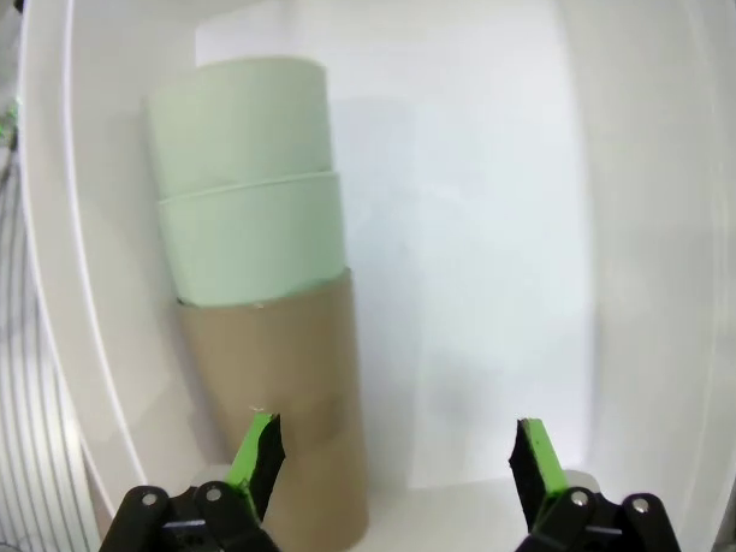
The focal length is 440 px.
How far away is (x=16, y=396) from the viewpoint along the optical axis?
0.447m

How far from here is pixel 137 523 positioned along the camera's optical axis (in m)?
0.073

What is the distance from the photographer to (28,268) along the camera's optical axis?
0.486 metres

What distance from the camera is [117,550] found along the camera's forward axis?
0.067m

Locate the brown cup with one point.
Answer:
(291,410)

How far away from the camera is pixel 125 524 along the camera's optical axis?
0.072 meters

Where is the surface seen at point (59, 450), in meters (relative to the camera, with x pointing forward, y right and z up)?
(0.436, -0.410, -0.226)

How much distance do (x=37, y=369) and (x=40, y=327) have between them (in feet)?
0.190

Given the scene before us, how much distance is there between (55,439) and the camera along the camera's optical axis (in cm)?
43.9

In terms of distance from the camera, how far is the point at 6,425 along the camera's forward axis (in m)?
0.437

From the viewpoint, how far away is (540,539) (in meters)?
0.074

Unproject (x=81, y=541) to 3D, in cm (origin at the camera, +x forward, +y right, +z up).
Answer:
(40.9, -38.8, -35.2)

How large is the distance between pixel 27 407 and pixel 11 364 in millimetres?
66

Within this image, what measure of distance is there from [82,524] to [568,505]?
606 mm
